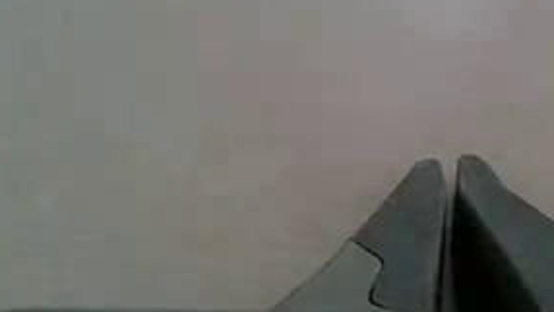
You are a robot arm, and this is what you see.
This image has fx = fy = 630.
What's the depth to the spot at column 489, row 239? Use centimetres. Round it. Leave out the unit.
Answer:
7
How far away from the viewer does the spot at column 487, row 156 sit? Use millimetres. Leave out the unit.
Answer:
116
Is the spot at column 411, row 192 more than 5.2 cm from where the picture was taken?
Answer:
Yes
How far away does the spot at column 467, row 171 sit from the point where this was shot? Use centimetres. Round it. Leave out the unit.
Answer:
10
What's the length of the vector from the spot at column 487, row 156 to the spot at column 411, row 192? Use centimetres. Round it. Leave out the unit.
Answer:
3
